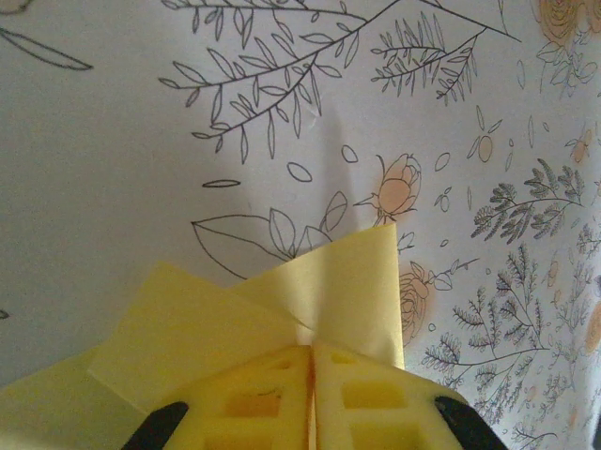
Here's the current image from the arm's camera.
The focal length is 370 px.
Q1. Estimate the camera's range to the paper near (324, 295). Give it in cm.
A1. 9.3 cm

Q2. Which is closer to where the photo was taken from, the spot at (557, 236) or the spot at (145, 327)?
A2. the spot at (145, 327)

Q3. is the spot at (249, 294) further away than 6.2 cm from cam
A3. yes

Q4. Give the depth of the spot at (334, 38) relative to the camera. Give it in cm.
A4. 8.3 cm

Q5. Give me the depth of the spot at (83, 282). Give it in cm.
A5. 6.1 cm

